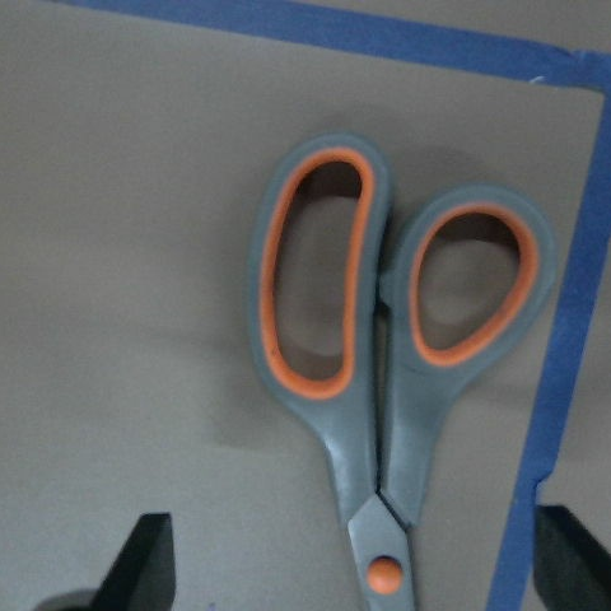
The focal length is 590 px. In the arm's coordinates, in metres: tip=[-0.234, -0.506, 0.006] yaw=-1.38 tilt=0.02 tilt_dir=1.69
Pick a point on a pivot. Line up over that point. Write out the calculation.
Pivot: at (385, 575)
Where the gripper would land: (349, 514)
Gap right in the image ≈ 0.010 m
Gap up in the image ≈ -0.019 m
Image right, in the arm's axes = (cos(yaw), sin(yaw)) = (cos(-1.38), sin(-1.38)) = (0.190, -0.982)
Image up, in the arm's axes = (-sin(yaw), cos(yaw)) = (0.982, 0.190)
Move = gap right * image right + gap up * image up = 0.010 * (0.190, -0.982) + (-0.019) * (0.982, 0.190) = (-0.017, -0.013) m
Goal = tip + move = (-0.234, -0.506) + (-0.017, -0.013) = (-0.251, -0.519) m
Length of the move = sqrt((-0.017)^2 + (-0.013)^2) = 0.021 m
Already lined up (within 0.02 m)? 0.021 >= 0.02, so no
